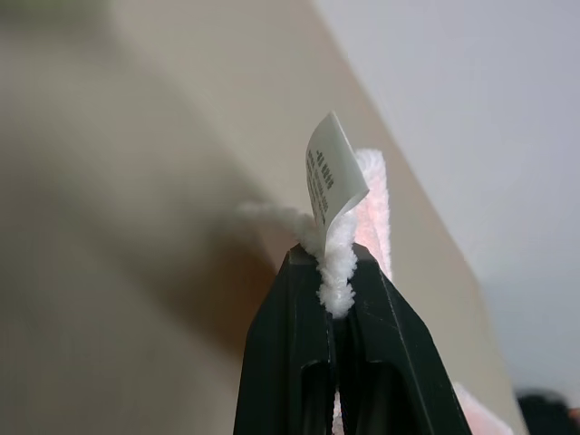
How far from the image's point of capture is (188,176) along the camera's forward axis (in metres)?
0.161

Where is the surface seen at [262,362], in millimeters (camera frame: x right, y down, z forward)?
(-5, 24, 59)

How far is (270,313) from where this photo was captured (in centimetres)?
6.5

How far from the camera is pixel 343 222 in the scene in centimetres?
7.8

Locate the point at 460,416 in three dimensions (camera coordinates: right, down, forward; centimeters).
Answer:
(2.7, 3.1, 5.5)

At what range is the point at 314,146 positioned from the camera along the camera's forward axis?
0.092m

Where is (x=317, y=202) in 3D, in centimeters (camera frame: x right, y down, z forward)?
(0.6, -0.4, 8.2)

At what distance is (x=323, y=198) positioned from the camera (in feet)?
0.262

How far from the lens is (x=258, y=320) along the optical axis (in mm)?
64

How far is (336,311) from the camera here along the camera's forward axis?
2.56 inches

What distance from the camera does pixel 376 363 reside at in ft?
0.191

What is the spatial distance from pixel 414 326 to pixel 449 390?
0.037 feet

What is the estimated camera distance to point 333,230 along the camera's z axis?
7.6 cm
